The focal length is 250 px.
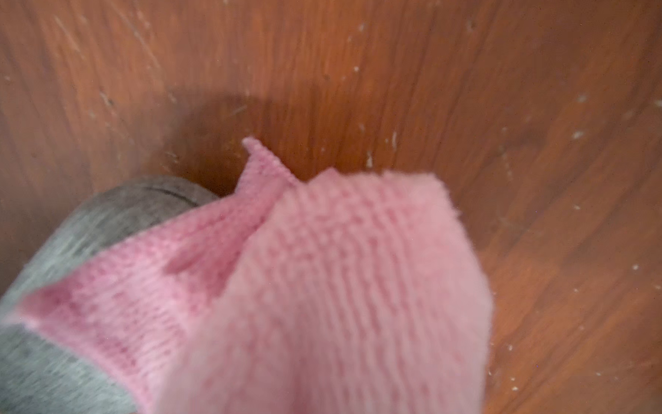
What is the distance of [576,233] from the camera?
84 mm

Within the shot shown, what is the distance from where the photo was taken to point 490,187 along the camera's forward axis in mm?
78

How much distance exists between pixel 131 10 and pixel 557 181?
0.413 ft

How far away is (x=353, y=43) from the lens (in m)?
0.063

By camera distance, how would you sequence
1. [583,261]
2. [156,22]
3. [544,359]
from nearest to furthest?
[156,22] → [583,261] → [544,359]

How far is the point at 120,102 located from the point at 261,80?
4.4 centimetres

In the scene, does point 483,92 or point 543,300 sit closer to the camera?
point 483,92

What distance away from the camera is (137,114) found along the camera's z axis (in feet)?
0.239

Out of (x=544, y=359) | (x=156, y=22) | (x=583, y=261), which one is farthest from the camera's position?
(x=544, y=359)

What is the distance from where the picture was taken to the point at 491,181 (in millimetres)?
78

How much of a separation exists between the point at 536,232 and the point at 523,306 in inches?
1.30

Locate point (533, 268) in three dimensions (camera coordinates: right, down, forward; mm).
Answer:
(72, 21, 92)

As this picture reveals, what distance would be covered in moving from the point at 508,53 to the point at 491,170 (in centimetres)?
2.9

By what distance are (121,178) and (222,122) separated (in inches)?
1.70

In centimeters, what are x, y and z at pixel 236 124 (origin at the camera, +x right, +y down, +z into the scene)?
(-2.8, -2.3, 7.3)

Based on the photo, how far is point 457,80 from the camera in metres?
0.065

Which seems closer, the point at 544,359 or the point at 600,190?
the point at 600,190

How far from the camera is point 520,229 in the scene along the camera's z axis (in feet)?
0.277

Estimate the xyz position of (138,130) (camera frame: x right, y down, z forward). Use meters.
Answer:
(-0.060, -0.022, 0.075)

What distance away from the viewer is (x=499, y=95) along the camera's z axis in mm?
67

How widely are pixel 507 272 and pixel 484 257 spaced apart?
11 mm

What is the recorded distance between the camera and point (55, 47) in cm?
6.6

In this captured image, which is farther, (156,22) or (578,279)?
(578,279)
